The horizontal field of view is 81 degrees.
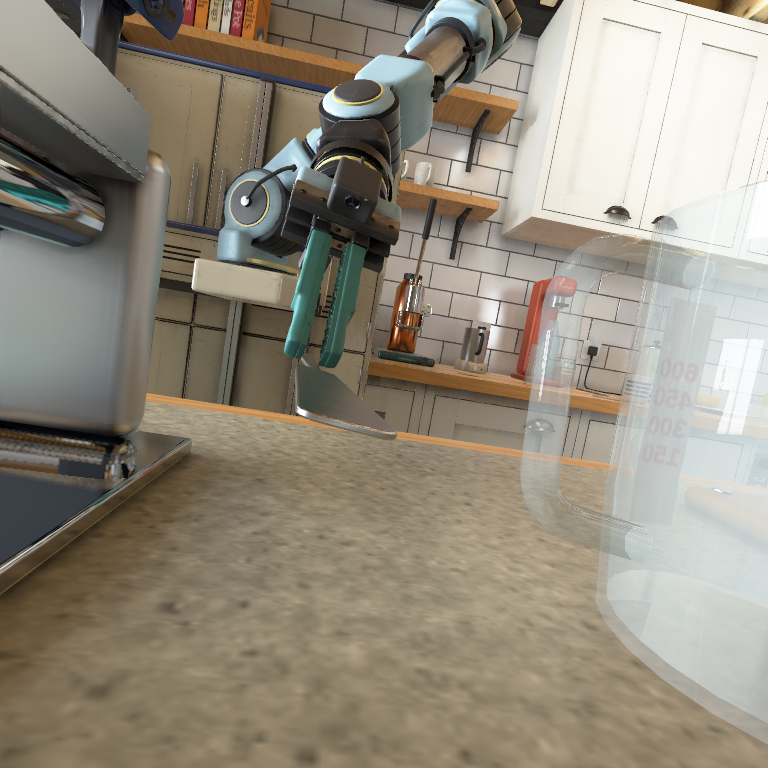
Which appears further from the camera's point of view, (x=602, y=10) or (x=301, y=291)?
(x=602, y=10)

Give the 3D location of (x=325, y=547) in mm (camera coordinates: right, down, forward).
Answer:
(-20, 57, 156)

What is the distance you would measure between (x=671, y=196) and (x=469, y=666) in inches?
77.13

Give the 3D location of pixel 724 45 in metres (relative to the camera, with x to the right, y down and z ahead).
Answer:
(1.185, -1.178, 1.553)

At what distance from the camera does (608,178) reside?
1585 millimetres

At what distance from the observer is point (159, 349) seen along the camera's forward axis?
0.927 m

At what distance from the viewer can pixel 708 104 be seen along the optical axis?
1.580 metres

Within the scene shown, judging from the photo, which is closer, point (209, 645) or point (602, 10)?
point (209, 645)

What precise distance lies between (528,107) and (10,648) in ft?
7.150

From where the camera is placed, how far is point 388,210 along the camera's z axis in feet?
1.106

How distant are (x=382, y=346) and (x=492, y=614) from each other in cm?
179.9

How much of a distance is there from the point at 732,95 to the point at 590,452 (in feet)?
4.531

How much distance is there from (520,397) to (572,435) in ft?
0.742

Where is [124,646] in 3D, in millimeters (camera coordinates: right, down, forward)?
(-57, 57, 97)

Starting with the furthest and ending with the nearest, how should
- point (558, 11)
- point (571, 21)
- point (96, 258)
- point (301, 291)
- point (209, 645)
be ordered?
point (558, 11), point (571, 21), point (301, 291), point (96, 258), point (209, 645)

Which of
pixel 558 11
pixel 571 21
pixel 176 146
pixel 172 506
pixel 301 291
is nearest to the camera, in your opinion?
pixel 172 506

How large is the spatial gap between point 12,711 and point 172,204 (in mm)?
985

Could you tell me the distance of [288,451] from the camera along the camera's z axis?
26.3 cm

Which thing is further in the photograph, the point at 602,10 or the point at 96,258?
the point at 602,10

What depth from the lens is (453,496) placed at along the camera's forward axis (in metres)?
0.233

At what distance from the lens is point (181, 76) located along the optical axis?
0.870m

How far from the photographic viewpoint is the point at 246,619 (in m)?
0.112

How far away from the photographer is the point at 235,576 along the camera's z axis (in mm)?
130
